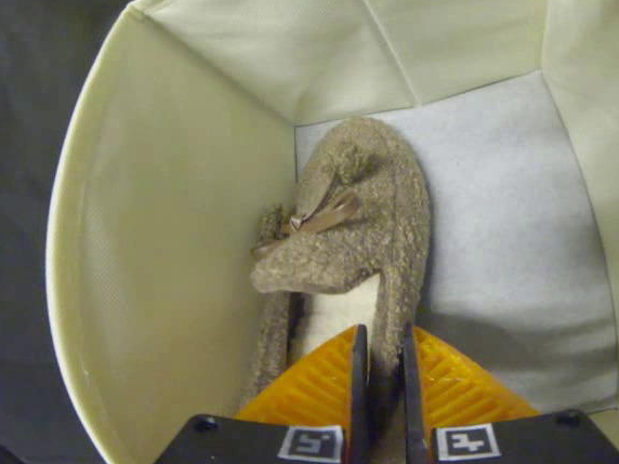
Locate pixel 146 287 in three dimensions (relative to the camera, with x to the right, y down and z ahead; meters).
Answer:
(-0.068, 0.027, 0.135)

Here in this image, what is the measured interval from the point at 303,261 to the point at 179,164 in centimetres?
7.6

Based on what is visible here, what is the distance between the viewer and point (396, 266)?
15.1 centimetres

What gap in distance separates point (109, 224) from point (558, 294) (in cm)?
21.5

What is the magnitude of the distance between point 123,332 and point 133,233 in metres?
0.045

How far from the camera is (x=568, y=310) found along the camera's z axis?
0.150m

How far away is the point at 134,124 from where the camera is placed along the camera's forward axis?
0.132 m

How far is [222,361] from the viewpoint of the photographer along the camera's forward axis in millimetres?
163

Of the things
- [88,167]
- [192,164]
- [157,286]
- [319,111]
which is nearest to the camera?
[88,167]

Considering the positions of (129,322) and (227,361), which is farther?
(227,361)

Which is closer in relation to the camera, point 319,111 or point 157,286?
point 157,286

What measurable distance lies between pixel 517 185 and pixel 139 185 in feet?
0.612

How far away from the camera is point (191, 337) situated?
15.0 centimetres

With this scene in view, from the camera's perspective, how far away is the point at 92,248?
0.116 metres

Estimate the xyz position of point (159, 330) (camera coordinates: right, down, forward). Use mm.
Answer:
(-65, 48, 136)

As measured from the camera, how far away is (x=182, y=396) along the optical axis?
0.453 feet

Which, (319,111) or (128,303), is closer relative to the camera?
(128,303)

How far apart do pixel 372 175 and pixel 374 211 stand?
0.083 feet

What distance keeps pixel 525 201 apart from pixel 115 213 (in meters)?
0.196

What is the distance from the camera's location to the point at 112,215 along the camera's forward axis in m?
0.124

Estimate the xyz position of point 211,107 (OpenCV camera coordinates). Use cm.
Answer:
(-5.4, -7.2, 17.1)

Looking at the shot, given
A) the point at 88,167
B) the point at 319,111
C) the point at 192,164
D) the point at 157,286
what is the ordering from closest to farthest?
the point at 88,167 < the point at 157,286 < the point at 192,164 < the point at 319,111

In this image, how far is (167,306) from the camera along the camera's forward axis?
142mm
